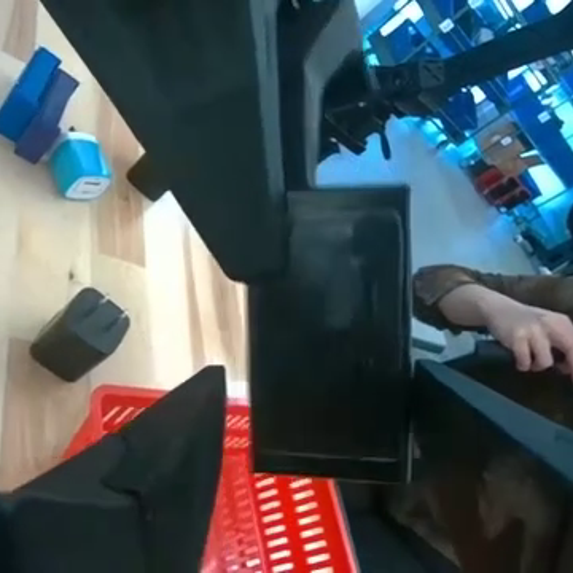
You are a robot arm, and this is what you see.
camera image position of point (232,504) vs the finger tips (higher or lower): lower
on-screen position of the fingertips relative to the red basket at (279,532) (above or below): above
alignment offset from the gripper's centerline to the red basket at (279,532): 1.0cm left / 19.0cm down
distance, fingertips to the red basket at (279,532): 24.2cm
